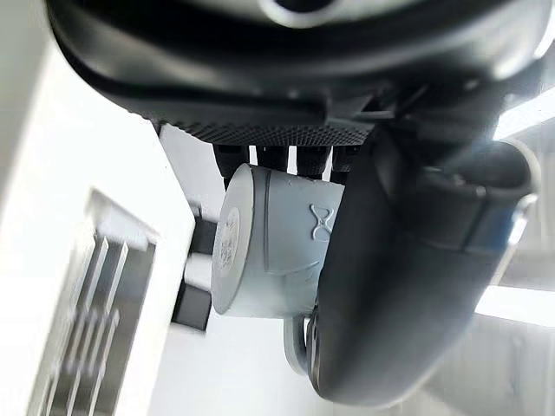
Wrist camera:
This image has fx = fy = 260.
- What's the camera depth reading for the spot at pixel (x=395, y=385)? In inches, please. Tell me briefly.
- 2.6 in from the camera.
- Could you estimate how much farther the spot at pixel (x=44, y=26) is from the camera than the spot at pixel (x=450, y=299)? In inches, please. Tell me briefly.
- by 4.6 in
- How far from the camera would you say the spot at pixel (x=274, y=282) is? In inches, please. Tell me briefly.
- 3.7 in, roughly.
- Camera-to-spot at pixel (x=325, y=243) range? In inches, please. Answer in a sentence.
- The spot at pixel (x=325, y=243) sits about 3.8 in away.
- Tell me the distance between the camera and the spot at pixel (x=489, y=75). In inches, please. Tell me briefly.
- 1.7 in or so.
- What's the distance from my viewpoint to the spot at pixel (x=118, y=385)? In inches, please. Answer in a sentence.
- The camera is 20.6 in from the spot at pixel (x=118, y=385).
